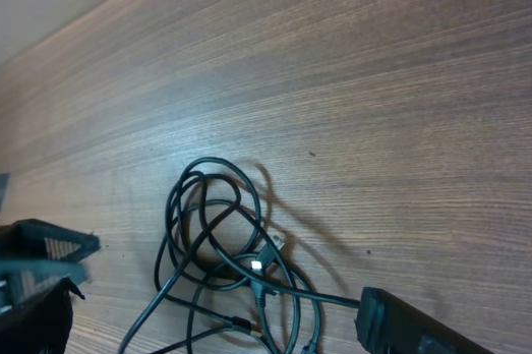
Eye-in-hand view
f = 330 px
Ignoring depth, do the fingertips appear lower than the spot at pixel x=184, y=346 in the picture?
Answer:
No.
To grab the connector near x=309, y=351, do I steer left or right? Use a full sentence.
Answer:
To reach the connector near x=309, y=351, the hand has to go right.
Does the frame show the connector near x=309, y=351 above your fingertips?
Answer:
No.
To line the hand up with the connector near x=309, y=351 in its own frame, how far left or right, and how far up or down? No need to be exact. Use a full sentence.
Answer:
The in-plane displacement from the gripper axis to the connector near x=309, y=351 amounts to 8 cm right and 19 cm down.
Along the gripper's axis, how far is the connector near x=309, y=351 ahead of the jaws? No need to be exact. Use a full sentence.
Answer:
Along the tool axis, the connector near x=309, y=351 sits beyond the tool tip by 14 cm.
